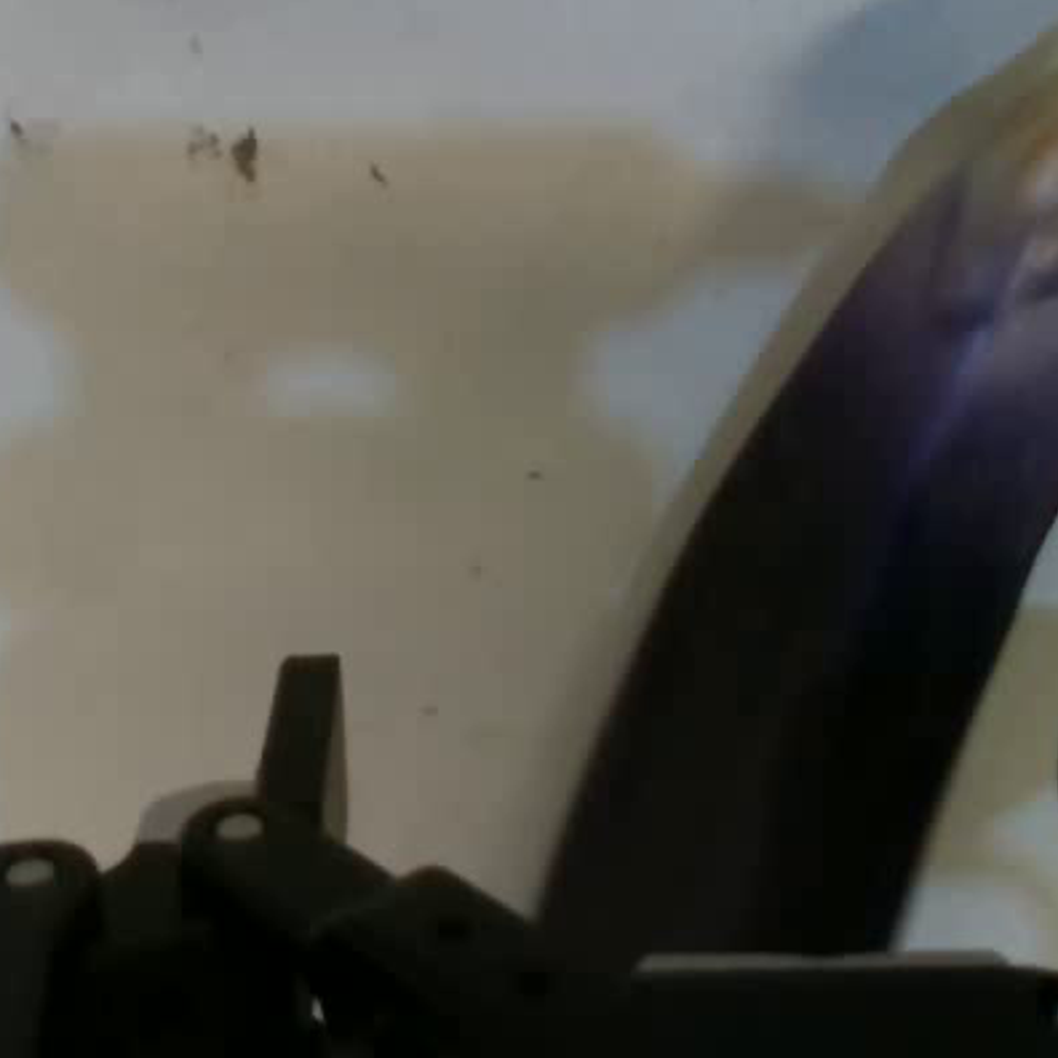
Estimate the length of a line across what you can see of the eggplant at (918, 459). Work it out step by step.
Actual size: about 3.5 cm
Edge pixels: (772, 400), (1052, 513)
Size in the image = sqrt((1052 - 772)^2 + (513 - 400)^2) = 302 px
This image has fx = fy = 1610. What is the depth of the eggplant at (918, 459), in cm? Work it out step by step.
Depth = focal length * actual size / size in the image = 1610 * 3.5 / 302 = 18.7 cm
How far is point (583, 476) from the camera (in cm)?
23.0
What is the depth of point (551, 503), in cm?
23.1
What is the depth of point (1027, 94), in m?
0.188
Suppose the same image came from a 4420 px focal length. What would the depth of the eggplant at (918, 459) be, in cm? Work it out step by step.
Depth = focal length * actual size / size in the image = 4420 * 3.5 / 302 = 51.2 cm
